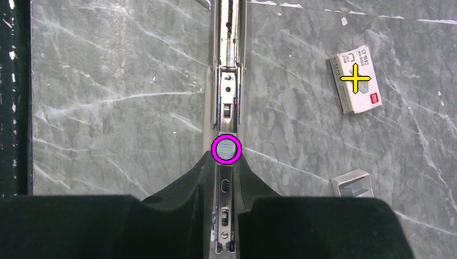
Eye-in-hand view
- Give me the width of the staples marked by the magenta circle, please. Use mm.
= 12
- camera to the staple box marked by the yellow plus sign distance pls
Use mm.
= 195
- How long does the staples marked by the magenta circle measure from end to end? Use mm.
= 22
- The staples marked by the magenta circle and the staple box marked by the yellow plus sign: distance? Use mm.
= 129
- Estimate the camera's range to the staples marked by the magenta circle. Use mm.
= 152
